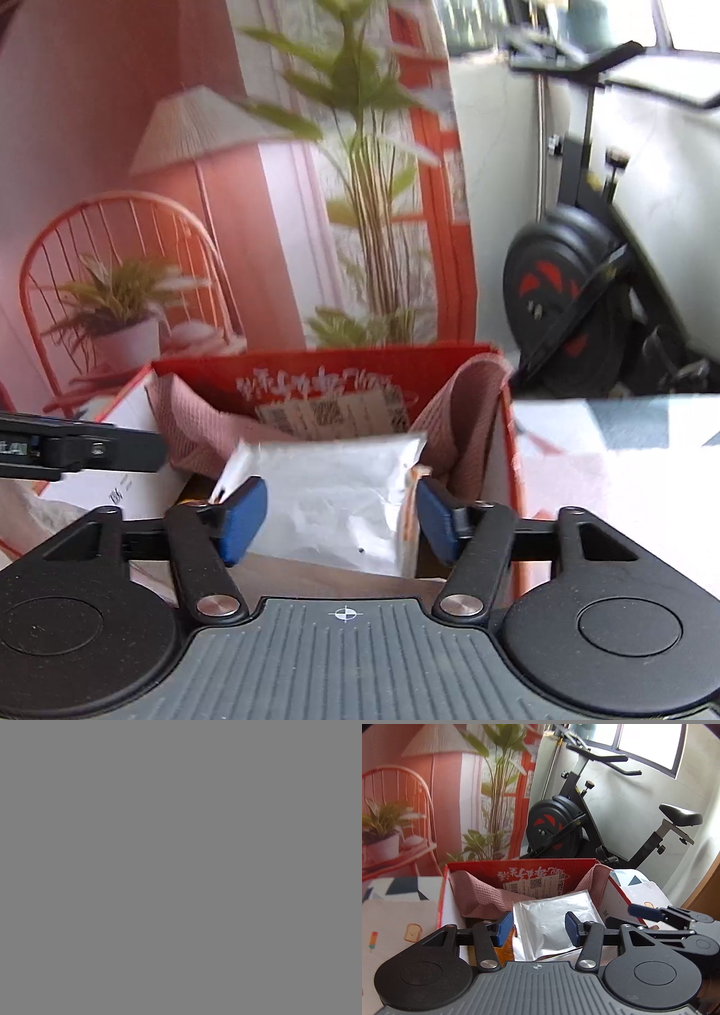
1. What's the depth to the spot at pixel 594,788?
105.3 cm.
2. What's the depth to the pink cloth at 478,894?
26.0 cm.
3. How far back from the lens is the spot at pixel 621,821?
101.0 cm.
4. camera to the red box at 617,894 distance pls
29.3 cm.
